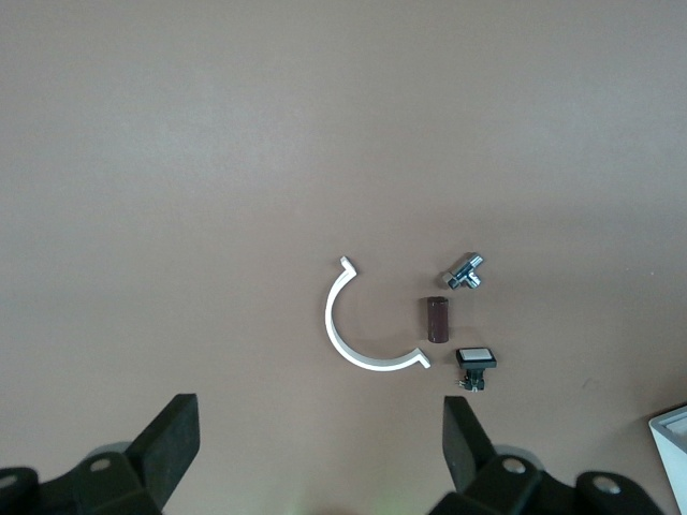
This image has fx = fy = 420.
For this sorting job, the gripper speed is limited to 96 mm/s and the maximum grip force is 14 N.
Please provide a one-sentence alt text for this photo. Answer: A white curved piece, a shiny metal fitting, a dark brown cylinder and a black part with a pale top lie on a plain beige surface.
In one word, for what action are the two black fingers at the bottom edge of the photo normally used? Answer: Gripping
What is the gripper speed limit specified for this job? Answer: 96 mm/s
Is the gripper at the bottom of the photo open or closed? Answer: It is open.
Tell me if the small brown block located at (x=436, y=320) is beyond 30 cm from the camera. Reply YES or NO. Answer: YES
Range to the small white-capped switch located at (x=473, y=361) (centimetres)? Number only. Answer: 58.7
